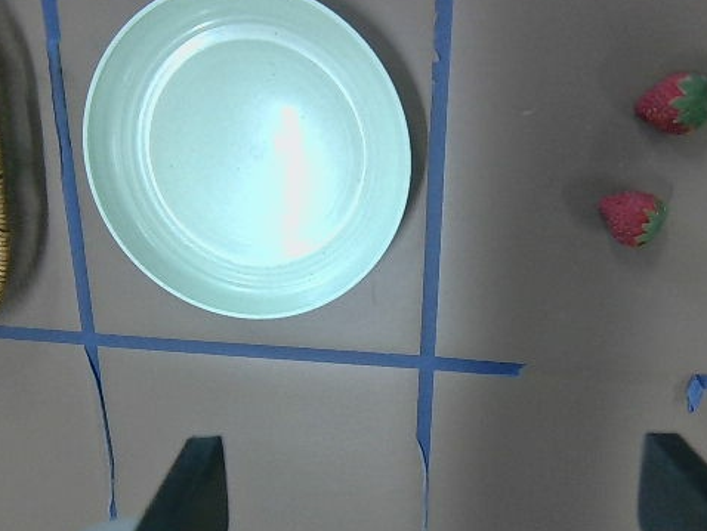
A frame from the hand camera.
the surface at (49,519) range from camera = 0.548 metres.
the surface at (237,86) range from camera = 0.411 metres.
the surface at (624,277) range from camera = 0.412 metres.
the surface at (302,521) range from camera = 0.507 metres.
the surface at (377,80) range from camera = 0.385 metres.
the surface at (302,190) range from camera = 0.424 metres.
